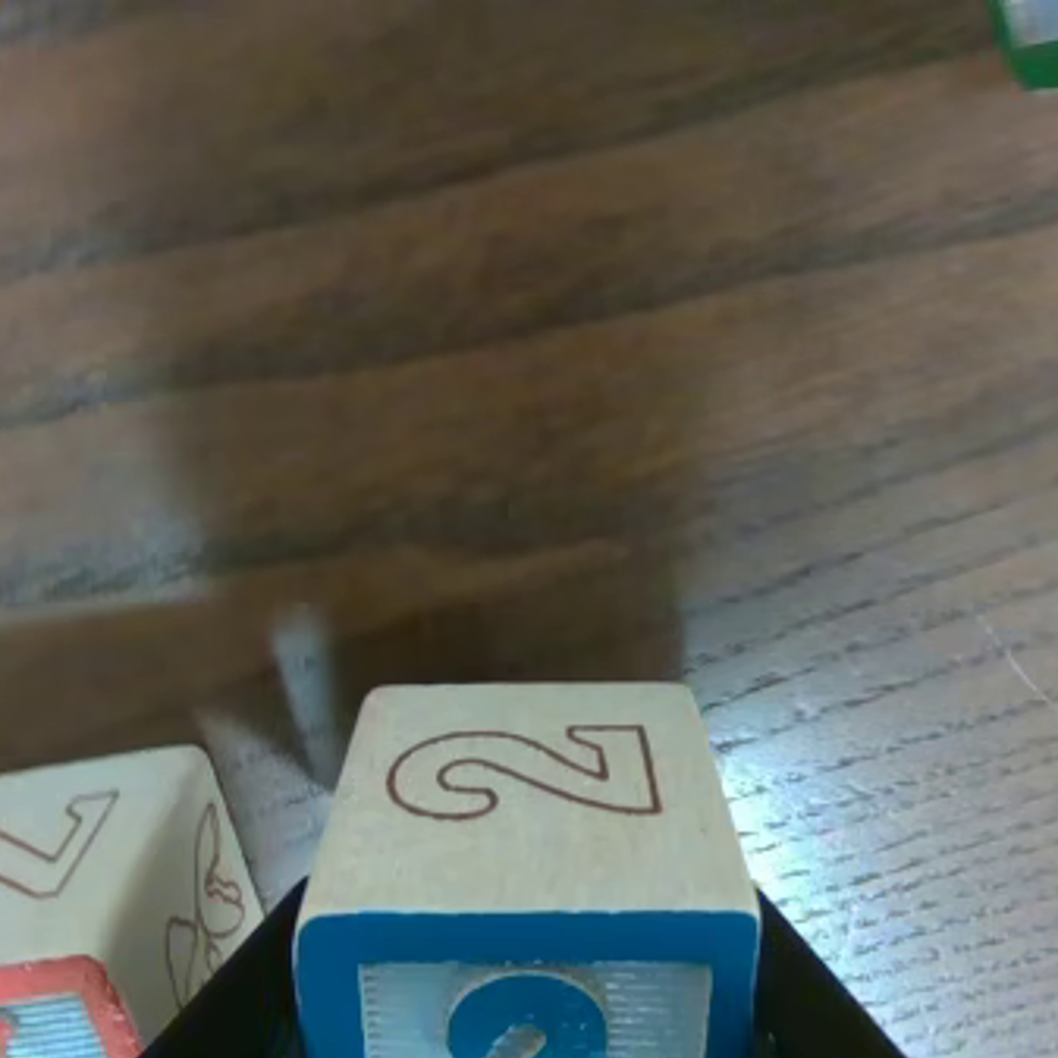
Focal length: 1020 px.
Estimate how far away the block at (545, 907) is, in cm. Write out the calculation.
Physical size ≈ 3.0 cm
Endpoints: (302, 907), (755, 907)
Size in the image = 755 - 302 = 453 px
Distance = focal length · physical size / size in the image = 1020 · 3.0 / 453 = 6.8 cm
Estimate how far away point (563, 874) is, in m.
0.069
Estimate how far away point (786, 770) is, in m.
0.109
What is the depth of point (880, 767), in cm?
10.9
